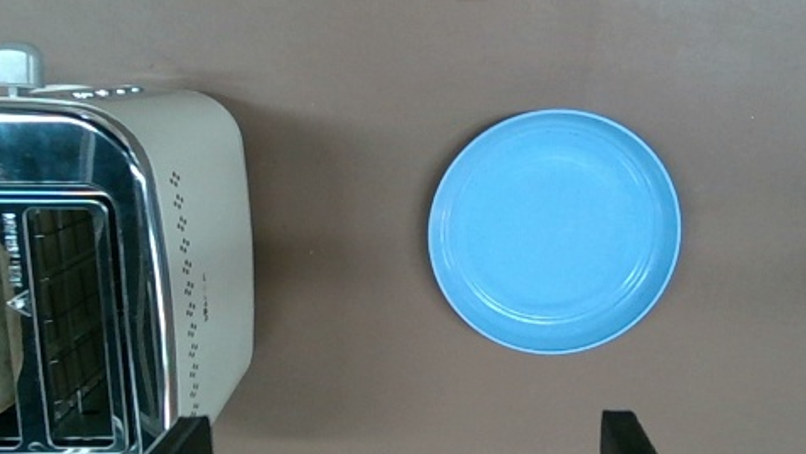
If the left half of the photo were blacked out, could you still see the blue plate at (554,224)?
yes
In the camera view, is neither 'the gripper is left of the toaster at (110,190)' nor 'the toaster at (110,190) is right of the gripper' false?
no
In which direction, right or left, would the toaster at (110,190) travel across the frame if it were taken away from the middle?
left
